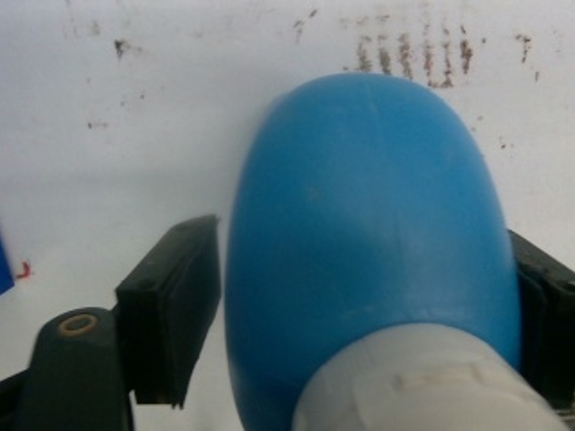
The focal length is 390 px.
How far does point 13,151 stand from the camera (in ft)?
0.68

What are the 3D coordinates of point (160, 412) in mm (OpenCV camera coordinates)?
(-83, 129, 256)

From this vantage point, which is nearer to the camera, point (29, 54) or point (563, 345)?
point (563, 345)

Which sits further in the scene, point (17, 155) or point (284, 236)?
point (17, 155)

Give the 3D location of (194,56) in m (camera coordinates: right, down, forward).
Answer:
(-0.047, -0.081, 0.200)

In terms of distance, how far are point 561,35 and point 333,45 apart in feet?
0.41

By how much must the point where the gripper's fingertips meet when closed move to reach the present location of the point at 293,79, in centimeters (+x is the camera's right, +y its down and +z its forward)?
(-0.9, -7.9, 9.3)

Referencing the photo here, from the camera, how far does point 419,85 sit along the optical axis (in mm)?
205

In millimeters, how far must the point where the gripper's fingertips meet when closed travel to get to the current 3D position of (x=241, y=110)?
121

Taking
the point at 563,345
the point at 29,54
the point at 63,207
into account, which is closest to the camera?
the point at 563,345

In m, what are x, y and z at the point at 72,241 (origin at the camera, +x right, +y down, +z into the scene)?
(-0.120, 0.015, 0.222)

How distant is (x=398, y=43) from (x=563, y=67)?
0.10 metres

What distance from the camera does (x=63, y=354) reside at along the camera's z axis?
6.2cm

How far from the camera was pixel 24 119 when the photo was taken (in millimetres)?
203

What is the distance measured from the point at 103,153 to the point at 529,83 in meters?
0.24

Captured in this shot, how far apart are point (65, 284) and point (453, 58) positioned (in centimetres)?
25.3

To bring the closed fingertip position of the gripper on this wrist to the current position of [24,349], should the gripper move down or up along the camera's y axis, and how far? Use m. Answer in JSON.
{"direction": "down", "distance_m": 0.073}

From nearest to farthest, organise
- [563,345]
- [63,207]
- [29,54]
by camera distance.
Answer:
1. [563,345]
2. [29,54]
3. [63,207]

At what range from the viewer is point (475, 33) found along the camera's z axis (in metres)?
0.20

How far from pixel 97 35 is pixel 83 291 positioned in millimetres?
141

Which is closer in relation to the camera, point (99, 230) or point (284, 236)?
point (284, 236)

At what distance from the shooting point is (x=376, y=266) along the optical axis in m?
0.07

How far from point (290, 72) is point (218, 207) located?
83 mm

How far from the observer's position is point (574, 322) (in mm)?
71

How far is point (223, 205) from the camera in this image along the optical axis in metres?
0.22

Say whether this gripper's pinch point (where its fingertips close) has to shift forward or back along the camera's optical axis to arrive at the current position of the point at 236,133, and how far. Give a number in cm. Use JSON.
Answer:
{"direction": "forward", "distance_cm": 9.9}

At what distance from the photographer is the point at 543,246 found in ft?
0.79
